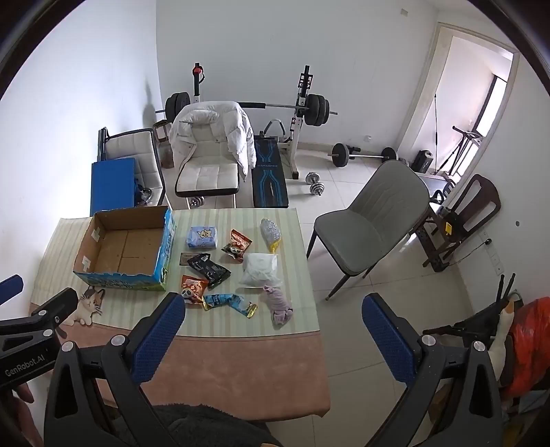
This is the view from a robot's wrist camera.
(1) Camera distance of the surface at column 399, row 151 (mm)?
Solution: around 2494 mm
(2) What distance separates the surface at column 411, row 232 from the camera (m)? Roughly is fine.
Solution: around 1.90 m
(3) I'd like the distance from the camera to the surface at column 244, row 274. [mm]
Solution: around 621 mm
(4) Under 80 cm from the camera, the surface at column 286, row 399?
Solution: yes
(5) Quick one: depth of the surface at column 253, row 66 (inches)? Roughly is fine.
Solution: around 66 in
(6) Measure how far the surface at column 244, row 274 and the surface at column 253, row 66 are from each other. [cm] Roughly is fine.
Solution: around 213 cm
